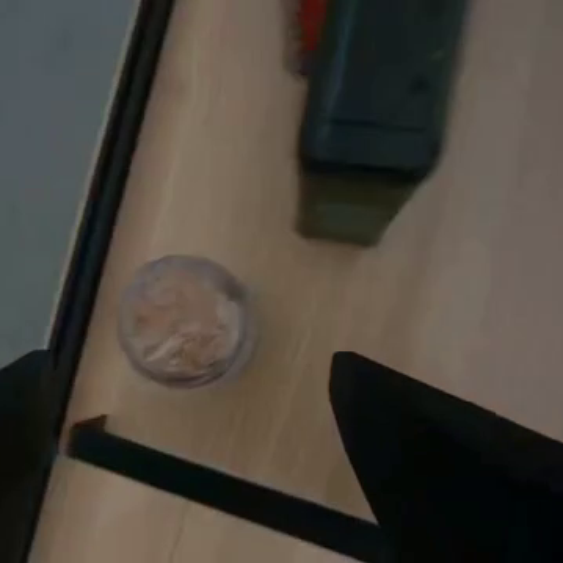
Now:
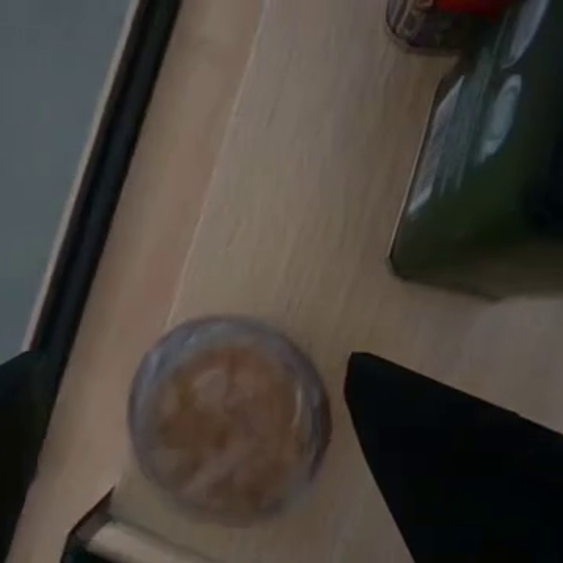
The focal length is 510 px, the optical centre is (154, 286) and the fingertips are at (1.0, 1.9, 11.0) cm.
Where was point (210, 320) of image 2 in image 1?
[167, 259]
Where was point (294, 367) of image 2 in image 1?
[224, 283]
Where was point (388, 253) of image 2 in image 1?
[295, 223]
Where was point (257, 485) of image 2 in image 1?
[198, 349]
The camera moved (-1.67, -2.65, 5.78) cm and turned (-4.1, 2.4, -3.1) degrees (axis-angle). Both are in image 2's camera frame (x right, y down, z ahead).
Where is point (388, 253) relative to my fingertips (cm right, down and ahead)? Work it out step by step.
Match in image 1: (295, 223)
Lens distortion: small
With the camera's turn undone = (295, 223) rotated by (4.1, -2.4, 3.1) degrees = (278, 194)
Parallax in x = 278 − 388 = -110 px
Pixels from centre = 278 − 154 = 124 px
Depth = (focal length × move right − pixels from centre × move ahead) ÷ parallax = (510 × (-1.67) − 124 × 5.78) ÷ (-110) = (-851.7 − 716.72) ÷ (-110) = -1568.42 ÷ (-110) = 14.3 cm
Right of the camera = (x − centre x) × depth ÷ focal length = (388 − 154) × 14.3 ÷ 510 = 6.6 cm
Down from the camera = (y − centre y) × depth ÷ focal length = (253 − 286) × 14.3 ÷ 510 = -0.9 cm
Offset = (right, down, depth) − fingertips = (6.6, -0.9, 14.3) − (1.0, 1.9, 11.0) = (5.6, -2.8, 3.3) cm
Between the fingers? no
